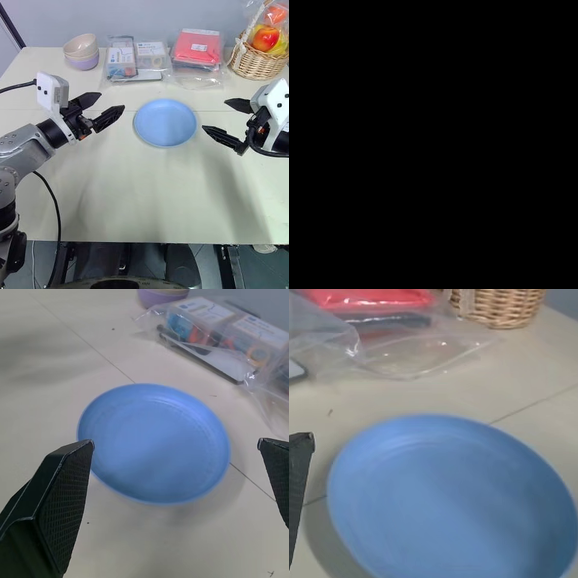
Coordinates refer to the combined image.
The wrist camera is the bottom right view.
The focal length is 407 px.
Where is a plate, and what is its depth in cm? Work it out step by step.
Position in the image: (450, 512)
Endpoints: (337, 455), (567, 570)
Size in the image = sqrt((567 - 337)^2 + (570 - 455)^2) = 257 px
Real size ≈ 18.3 cm
Depth = focal length * real size / size in the image = 407 * 18.3 / 257 = 29.0 cm
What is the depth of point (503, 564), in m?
0.280
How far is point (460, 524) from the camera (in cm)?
30.5
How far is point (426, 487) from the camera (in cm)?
33.0
